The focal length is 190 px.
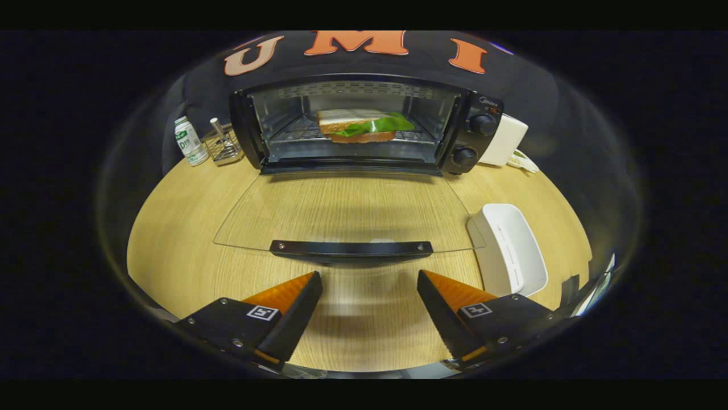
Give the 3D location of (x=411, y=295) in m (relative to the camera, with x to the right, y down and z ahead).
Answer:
(0.044, 0.097, 0.170)

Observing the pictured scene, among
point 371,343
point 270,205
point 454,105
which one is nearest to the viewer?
point 371,343

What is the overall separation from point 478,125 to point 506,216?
0.140m

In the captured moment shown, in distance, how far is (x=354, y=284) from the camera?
0.176m

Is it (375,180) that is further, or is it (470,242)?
(375,180)

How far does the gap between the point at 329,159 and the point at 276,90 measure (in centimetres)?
14.4

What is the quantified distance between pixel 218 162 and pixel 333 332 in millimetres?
440

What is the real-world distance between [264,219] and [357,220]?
12.6 cm

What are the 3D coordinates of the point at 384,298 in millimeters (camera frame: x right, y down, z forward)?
(16, 98, 167)

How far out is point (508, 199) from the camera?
274 mm

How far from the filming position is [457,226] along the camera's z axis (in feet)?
0.754

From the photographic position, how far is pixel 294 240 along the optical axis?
206mm

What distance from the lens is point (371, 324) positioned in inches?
5.85

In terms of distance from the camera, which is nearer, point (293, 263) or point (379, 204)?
point (293, 263)

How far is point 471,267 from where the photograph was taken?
7.45 inches

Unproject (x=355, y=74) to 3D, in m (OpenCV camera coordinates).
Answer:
(-0.014, -0.173, 0.148)

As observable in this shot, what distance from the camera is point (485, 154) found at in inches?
12.07

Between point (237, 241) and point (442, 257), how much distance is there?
0.258 meters

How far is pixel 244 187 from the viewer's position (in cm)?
26.4

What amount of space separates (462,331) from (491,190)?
30.8 cm

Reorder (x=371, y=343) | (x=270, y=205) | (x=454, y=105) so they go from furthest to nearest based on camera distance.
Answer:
(x=270, y=205)
(x=454, y=105)
(x=371, y=343)

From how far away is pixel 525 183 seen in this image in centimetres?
31.6

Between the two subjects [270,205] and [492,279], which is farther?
[270,205]
